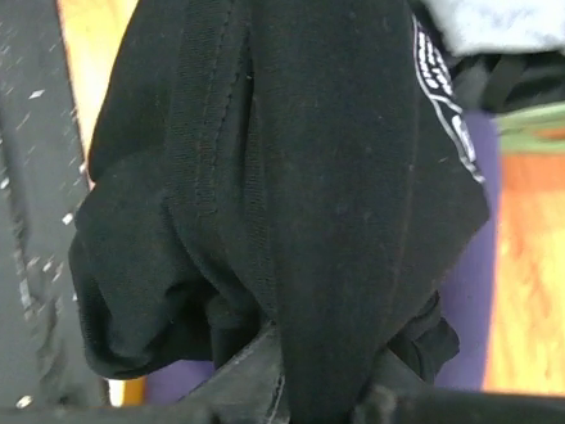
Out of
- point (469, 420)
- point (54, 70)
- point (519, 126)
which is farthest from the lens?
point (54, 70)

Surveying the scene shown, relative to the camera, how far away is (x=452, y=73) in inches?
18.83

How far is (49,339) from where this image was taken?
0.445 m

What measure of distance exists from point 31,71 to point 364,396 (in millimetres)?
473

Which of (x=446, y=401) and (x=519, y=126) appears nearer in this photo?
(x=446, y=401)

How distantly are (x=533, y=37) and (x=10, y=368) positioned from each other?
1.630 feet

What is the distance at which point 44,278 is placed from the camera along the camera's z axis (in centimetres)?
45.1

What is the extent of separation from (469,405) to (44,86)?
0.498m

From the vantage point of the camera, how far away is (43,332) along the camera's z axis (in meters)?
0.445

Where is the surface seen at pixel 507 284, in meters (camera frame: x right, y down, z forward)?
(0.210, 0.067, 0.496)

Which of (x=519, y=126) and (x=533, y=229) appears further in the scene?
(x=533, y=229)

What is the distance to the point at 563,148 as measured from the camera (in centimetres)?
43.2

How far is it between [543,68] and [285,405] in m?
0.489

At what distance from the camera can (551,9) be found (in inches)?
17.16

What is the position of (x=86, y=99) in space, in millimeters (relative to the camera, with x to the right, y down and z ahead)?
(-163, -93, 476)

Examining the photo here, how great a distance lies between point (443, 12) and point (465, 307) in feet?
0.867

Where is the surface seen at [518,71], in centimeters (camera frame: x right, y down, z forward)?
(20.3, -12.1, 46.7)

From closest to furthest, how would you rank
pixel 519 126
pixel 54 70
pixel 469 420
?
pixel 469 420 < pixel 519 126 < pixel 54 70

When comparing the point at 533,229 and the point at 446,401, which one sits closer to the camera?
the point at 446,401

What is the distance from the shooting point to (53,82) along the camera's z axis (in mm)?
473

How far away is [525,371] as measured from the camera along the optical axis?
487 mm

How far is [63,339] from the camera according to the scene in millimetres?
446

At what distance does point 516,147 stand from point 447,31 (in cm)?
11.8
